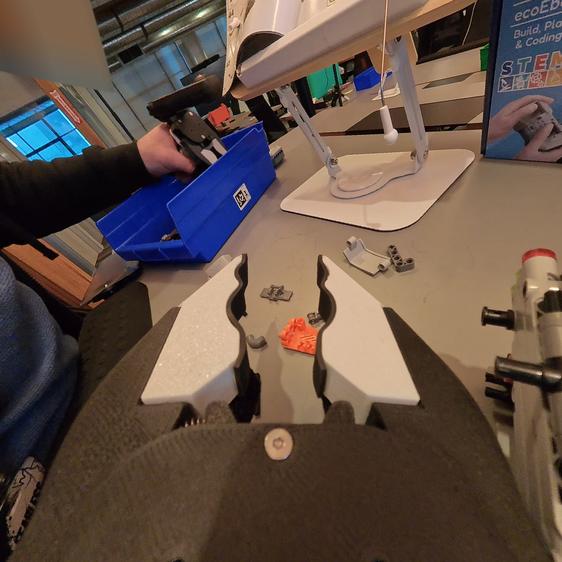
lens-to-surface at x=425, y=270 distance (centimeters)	20.3
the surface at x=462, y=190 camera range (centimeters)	25.2
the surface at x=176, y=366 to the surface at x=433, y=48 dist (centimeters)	324.6
